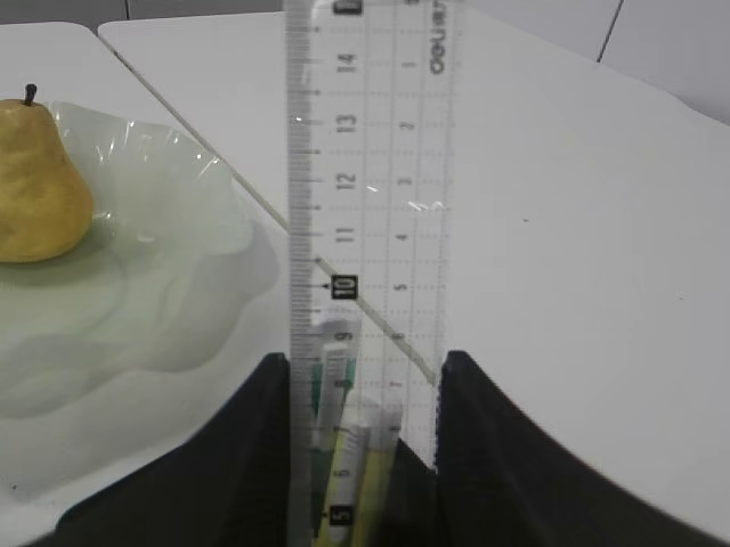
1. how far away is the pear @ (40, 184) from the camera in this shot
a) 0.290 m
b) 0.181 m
a
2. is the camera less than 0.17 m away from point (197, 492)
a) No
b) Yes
b
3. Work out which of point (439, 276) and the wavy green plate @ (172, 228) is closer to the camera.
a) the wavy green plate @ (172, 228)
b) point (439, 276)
b
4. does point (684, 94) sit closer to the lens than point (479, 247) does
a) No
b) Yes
a
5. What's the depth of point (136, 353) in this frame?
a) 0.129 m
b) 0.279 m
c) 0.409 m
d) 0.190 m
b
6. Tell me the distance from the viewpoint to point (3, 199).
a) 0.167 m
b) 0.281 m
b
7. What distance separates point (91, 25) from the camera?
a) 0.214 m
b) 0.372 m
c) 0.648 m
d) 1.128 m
d
